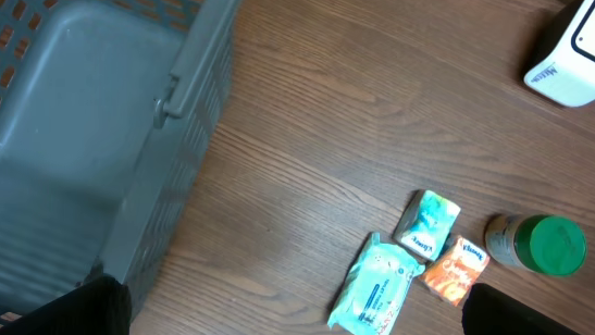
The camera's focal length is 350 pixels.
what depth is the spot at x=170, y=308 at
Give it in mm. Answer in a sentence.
The estimated depth of the spot at x=170, y=308 from the camera is 422 millimetres.
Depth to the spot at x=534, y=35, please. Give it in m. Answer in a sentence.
In this image, the depth of the spot at x=534, y=35 is roughly 0.503 metres.
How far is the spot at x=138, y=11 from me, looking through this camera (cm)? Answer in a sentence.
Relative to the camera, the spot at x=138, y=11 sits at a depth of 41.5 centimetres.
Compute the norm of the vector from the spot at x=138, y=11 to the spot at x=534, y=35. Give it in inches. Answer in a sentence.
Going straight from the spot at x=138, y=11 to the spot at x=534, y=35 covers 20.9 inches.
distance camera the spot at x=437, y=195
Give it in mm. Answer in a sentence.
The spot at x=437, y=195 lies at roughly 436 millimetres from the camera.
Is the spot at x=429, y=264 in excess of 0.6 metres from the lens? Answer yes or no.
No
